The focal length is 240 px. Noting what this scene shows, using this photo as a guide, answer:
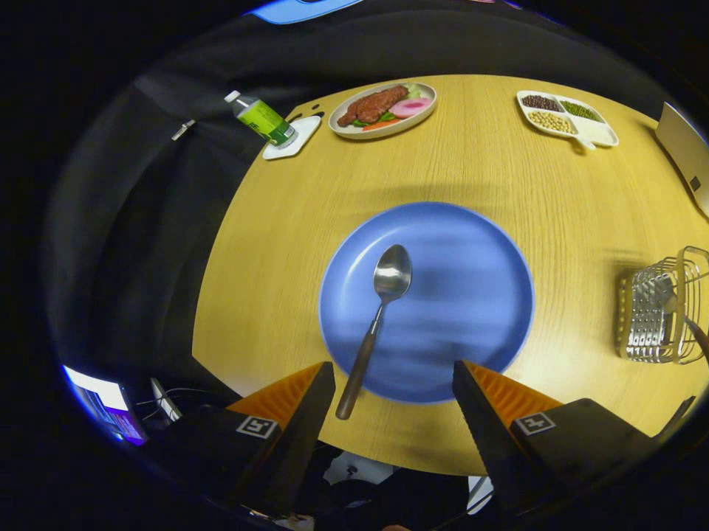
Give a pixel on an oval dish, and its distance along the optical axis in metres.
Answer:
(382, 110), 0.335 metres

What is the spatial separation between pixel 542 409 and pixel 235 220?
0.536 m

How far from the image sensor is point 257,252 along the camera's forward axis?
14.68 inches

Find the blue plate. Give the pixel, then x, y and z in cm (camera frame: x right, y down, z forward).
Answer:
[467, 294], at (10.2, 3.0, 20.0)

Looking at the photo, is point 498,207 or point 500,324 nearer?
point 500,324

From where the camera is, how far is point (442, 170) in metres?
0.264

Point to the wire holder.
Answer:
(668,314)

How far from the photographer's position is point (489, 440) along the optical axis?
6.3 centimetres

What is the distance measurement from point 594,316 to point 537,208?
0.141m

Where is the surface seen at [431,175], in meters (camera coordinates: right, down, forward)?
(0.091, -0.130, 0.269)

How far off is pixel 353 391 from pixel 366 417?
0.065 m

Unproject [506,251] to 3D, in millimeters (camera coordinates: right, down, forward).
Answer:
(135, -16, 186)

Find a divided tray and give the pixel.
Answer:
(566, 117)

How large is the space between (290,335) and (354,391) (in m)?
0.132

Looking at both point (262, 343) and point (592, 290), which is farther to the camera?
point (262, 343)

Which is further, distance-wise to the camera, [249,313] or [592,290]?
[249,313]

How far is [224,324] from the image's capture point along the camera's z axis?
14.62 inches

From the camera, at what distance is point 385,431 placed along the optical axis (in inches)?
7.73

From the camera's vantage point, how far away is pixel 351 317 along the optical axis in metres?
0.245

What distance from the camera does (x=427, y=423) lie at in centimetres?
18.1

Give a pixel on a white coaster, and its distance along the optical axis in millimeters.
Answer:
[306,129], 453 millimeters

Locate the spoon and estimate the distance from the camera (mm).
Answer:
(379, 310), 230 mm

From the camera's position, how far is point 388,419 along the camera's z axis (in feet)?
0.657
